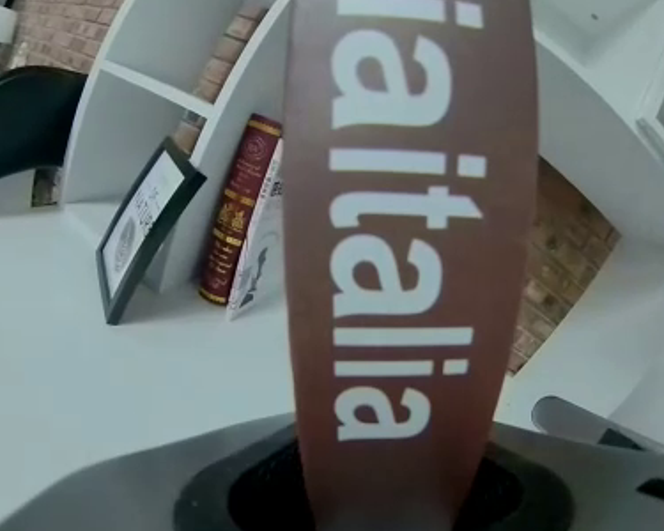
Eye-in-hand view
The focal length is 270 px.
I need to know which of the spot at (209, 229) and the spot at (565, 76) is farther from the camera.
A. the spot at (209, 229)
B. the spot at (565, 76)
A. the spot at (209, 229)
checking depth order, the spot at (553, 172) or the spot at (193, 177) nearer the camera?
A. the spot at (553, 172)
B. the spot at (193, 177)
B. the spot at (193, 177)
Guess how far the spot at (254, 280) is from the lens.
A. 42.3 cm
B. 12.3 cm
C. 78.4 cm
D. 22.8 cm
A. 42.3 cm
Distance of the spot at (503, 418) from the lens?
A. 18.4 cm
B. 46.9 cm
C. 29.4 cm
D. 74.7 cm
B. 46.9 cm
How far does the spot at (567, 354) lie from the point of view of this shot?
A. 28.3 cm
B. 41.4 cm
B. 41.4 cm
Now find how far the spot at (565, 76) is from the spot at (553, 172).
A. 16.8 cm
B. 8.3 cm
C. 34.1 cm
C. 34.1 cm
